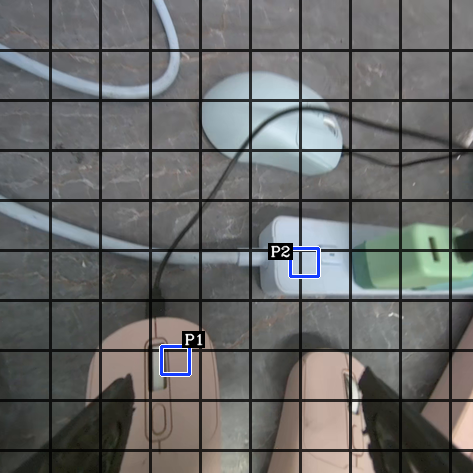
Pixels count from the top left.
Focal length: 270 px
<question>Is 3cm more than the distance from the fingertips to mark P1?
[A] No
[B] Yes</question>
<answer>A</answer>
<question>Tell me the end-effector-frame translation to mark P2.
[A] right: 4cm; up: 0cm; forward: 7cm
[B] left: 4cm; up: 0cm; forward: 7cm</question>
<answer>A</answer>
